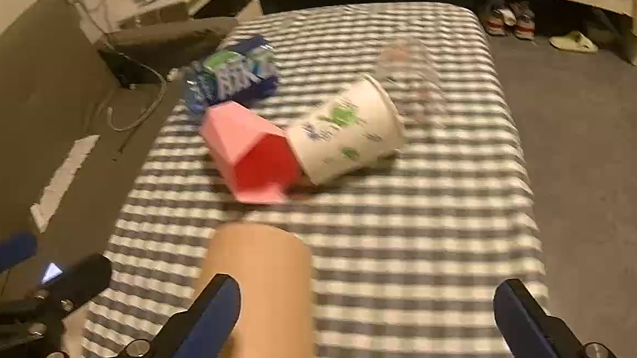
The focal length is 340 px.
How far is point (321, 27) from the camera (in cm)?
45.5
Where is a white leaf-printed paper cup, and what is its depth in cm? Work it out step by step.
Position in the image: (357, 125)
Edge pixels: (298, 159), (393, 104)
Apparent size = sqrt((393 - 298)^2 + (159 - 104)^2) = 110 px
Real size ≈ 8.3 cm
Depth = focal length * real size / apparent size = 340 * 8.3 / 110 = 25.7 cm
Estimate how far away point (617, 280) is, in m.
0.67
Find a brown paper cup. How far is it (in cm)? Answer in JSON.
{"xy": [266, 357], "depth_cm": 14.4}
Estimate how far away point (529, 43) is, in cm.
127.1
